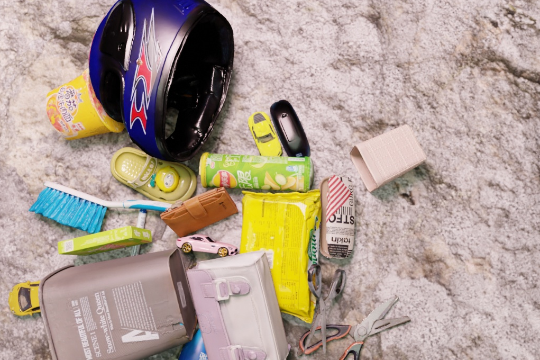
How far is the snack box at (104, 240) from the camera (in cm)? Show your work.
Edge pixels: (58, 251), (151, 231)
Real size across the view: about 18.5 cm
Size in pixels = sqrt((151 - 58)^2 + (251 - 231)^2) = 95 px
Focal length: about 490 px
Depth = focal length * real size / size in pixels = 490 * 18.5 / 95 = 95.4 cm
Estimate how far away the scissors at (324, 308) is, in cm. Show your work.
Edge pixels: (317, 264), (308, 353)
Real size across the view: about 16.5 cm
Size in pixels = sqrt((317 - 308)^2 + (353 - 264)^2) = 89 px
Depth = focal length * real size / size in pixels = 490 * 16.5 / 89 = 90.8 cm
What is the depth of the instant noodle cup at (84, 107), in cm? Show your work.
Edge pixels: (83, 71), (122, 131)
Real size across the view: about 14.5 cm
Size in pixels = sqrt((122 - 83)^2 + (131 - 71)^2) = 72 px
Depth = focal length * real size / size in pixels = 490 * 14.5 / 72 = 98.7 cm
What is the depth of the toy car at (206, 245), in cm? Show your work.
Edge pixels: (176, 242), (237, 248)
Real size across the view: about 12.2 cm
Size in pixels = sqrt((237 - 176)^2 + (248 - 242)^2) = 61 px
Depth = focal length * real size / size in pixels = 490 * 12.2 / 61 = 98.0 cm
